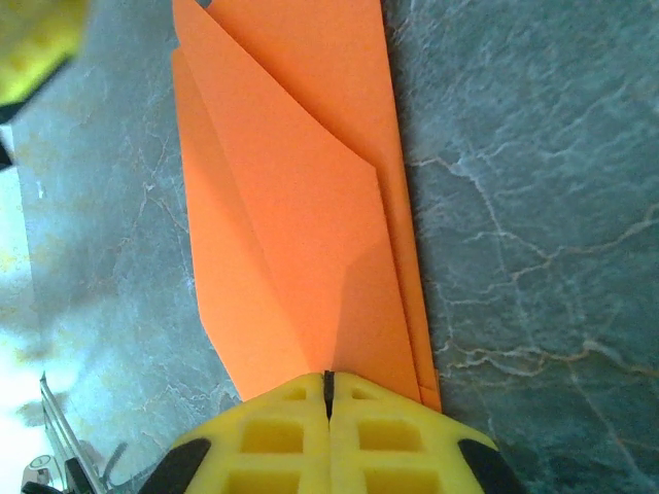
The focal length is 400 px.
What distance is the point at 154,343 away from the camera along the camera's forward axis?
192mm

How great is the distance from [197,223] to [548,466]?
116 mm

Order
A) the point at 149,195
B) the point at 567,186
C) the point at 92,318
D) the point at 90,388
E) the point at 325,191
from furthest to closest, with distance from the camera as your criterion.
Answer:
the point at 90,388 > the point at 92,318 > the point at 149,195 > the point at 325,191 > the point at 567,186

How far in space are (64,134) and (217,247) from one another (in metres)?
0.233

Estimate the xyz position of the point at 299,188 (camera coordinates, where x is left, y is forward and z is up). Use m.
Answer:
(0.007, 0.087, 0.012)

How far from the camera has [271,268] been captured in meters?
0.101

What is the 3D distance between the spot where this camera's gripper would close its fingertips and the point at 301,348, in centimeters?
1.4

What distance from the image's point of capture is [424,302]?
7.6 cm

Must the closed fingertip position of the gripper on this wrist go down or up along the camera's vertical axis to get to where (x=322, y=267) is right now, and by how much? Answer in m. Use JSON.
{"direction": "up", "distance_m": 0.030}

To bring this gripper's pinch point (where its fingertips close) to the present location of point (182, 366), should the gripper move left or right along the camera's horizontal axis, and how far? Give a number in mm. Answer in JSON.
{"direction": "left", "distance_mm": 64}

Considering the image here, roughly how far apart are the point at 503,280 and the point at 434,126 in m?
0.029

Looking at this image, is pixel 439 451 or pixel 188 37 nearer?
pixel 439 451

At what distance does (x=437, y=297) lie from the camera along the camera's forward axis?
74mm

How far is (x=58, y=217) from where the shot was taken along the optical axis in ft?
1.095

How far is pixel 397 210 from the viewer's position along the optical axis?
0.074 meters

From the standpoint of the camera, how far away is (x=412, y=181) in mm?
75

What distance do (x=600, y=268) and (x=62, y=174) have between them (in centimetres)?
34.8

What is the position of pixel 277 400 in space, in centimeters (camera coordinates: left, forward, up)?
(1.1, 7.7, -3.0)

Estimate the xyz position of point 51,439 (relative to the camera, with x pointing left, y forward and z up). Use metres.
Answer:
(0.376, 0.532, -0.262)

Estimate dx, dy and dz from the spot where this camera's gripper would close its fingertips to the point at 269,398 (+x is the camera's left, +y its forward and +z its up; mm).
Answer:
(13, -16, 5)

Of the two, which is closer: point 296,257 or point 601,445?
point 601,445

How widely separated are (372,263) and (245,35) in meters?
0.064

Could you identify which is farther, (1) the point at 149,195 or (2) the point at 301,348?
(1) the point at 149,195

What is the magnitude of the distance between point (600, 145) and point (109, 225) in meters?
0.235

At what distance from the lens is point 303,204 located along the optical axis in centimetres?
8.7

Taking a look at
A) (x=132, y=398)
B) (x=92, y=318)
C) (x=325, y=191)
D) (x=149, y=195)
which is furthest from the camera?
(x=92, y=318)

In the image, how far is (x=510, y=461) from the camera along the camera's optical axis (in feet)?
0.221
